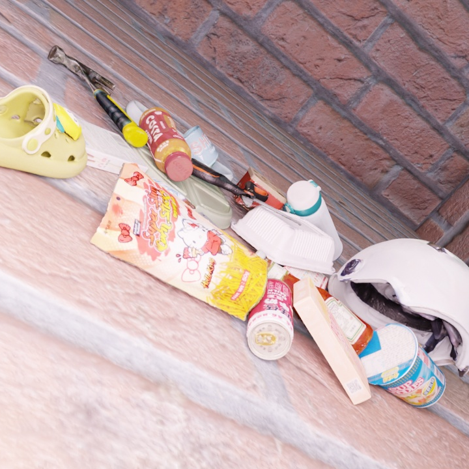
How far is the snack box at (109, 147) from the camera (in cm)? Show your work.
Opposite edges: (80, 121), (147, 170)
Physical size parallel to the image plane ~ 11.6 cm
Size in pixels = sqrt((147 - 80)**2 + (170 - 121)**2) = 83 px
Focal length ~ 600 px
Depth = focal length * physical size / size in pixels = 600 * 11.6 / 83 = 83.9 cm
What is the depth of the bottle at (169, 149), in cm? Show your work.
Opposite edges: (152, 108), (182, 180)
Physical size parallel to the image plane ~ 12.2 cm
Size in pixels = sqrt((182 - 152)**2 + (180 - 108)**2) = 78 px
Depth = focal length * physical size / size in pixels = 600 * 12.2 / 78 = 93.8 cm
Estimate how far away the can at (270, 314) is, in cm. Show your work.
Opposite edges: (270, 278), (270, 360)
Physical size parallel to the image plane ~ 10.0 cm
Size in pixels = 360 - 278 = 82 px
Depth = focal length * physical size / size in pixels = 600 * 10.0 / 82 = 73.2 cm
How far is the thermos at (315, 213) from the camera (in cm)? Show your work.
Opposite edges: (287, 190), (342, 249)
Physical size parallel to the image plane ~ 15.7 cm
Size in pixels = sqrt((342 - 287)**2 + (249 - 190)**2) = 81 px
Depth = focal length * physical size / size in pixels = 600 * 15.7 / 81 = 116.3 cm
